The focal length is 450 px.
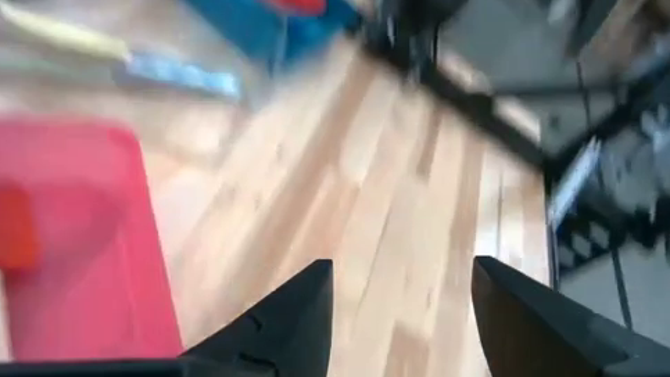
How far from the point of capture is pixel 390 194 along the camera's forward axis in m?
0.567

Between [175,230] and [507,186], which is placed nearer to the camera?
[175,230]

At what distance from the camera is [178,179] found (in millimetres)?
430

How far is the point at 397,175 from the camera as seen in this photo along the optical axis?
0.595 m

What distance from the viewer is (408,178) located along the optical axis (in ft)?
1.979

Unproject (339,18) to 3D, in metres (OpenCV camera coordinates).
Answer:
(0.008, -0.255, 0.683)

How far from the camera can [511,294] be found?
0.081 metres

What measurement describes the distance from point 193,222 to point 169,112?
0.128 m

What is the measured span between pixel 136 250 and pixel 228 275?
0.077 m

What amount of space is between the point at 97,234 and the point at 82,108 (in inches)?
5.12

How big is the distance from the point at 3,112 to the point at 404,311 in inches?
15.83

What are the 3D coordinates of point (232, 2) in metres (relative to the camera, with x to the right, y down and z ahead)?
(-0.122, -0.225, 0.556)

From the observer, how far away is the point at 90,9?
1.632ft

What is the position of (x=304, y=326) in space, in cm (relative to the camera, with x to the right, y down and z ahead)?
(-0.5, 2.2, 7.2)

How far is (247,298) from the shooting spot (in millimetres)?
395

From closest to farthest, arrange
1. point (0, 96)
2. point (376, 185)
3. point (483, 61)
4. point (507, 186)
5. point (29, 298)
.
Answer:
point (29, 298) → point (0, 96) → point (376, 185) → point (507, 186) → point (483, 61)

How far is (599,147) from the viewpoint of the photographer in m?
0.746

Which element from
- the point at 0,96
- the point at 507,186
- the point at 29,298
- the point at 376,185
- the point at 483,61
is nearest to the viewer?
the point at 29,298

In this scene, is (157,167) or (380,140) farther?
(380,140)

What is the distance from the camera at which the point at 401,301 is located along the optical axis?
47.4 cm

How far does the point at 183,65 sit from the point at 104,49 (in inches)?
2.98

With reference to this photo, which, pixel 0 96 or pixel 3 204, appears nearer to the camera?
pixel 3 204

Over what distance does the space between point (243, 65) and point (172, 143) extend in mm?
166
